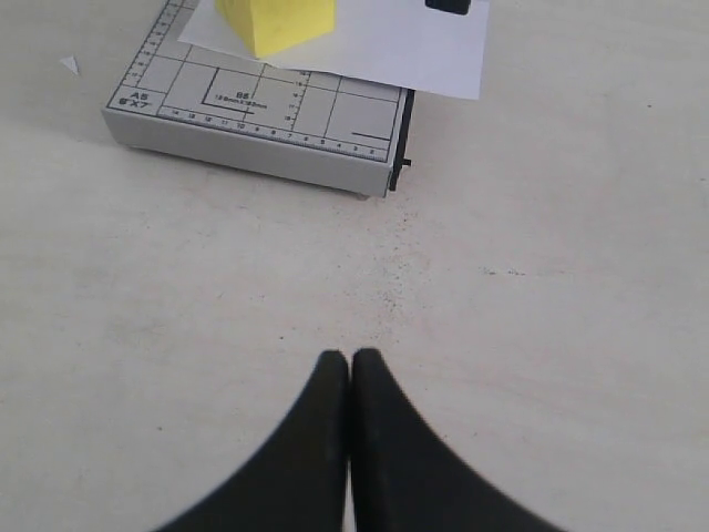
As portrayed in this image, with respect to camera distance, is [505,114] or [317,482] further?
[505,114]

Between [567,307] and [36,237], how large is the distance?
31.6cm

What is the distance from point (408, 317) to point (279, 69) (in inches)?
7.12

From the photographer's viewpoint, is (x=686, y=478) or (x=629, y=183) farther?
(x=629, y=183)

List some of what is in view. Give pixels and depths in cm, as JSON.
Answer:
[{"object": "paper", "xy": [400, 44], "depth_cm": 37.6}, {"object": "board", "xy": [255, 122], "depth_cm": 33.3}, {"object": "yellow cube", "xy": [276, 21], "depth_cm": 34.6}]

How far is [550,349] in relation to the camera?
31.0 cm

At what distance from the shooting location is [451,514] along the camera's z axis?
0.202 ft

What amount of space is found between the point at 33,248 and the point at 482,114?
0.310m

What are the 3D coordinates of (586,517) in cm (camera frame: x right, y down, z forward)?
(11.3, 13.3, 26.6)

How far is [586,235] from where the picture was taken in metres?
0.354

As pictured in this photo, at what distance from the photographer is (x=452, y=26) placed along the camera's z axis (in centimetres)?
38.9

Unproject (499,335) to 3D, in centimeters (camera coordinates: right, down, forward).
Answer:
(8.3, 5.3, 31.3)

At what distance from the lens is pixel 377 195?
0.348 meters

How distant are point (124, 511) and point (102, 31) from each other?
34.3 cm

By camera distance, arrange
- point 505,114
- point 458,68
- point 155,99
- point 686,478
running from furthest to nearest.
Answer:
point 505,114, point 458,68, point 155,99, point 686,478

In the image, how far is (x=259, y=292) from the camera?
31.6 centimetres

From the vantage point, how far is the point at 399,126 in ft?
1.103

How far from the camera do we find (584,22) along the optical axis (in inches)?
18.56
